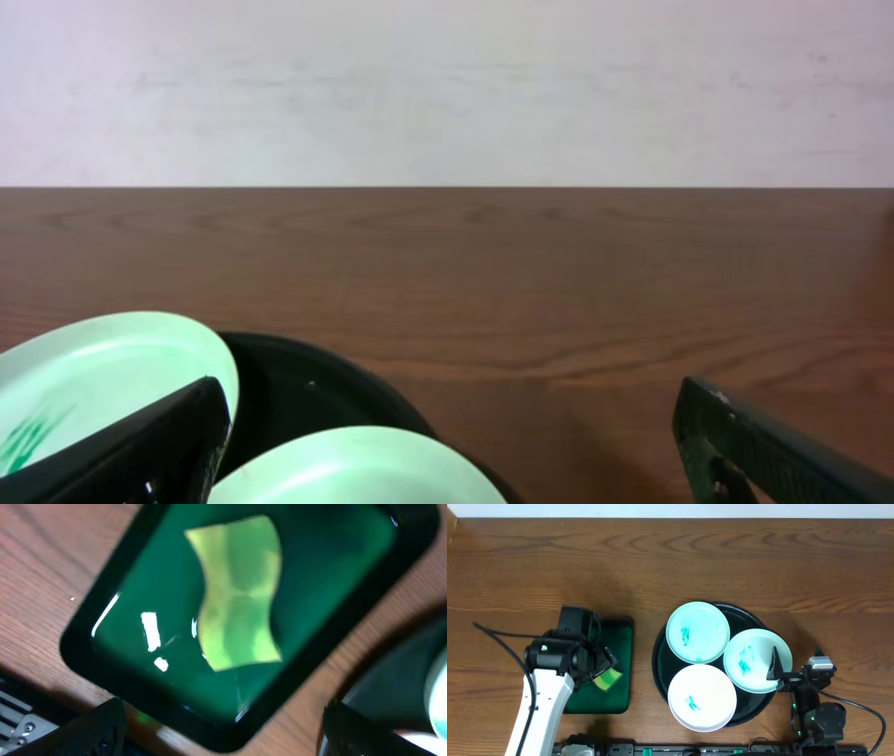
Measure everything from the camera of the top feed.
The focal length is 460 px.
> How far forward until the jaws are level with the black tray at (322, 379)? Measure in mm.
About 179 millimeters.
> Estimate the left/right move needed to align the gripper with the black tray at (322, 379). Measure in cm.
Left by 8.5 centimeters.
